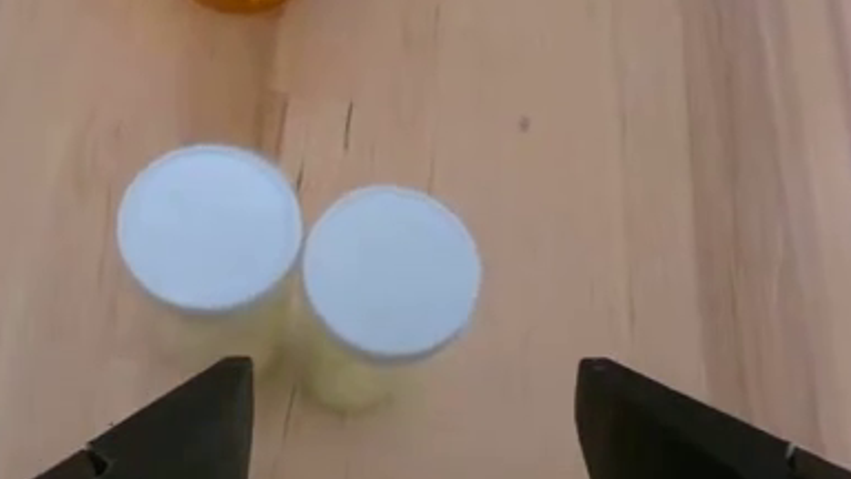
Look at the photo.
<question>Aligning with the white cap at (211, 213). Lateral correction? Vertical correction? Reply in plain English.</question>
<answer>Move 3.2 cm left and 2.5 cm up to align with the white cap at (211, 213).</answer>
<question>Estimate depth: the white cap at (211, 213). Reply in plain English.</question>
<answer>The depth is 10.5 cm.</answer>
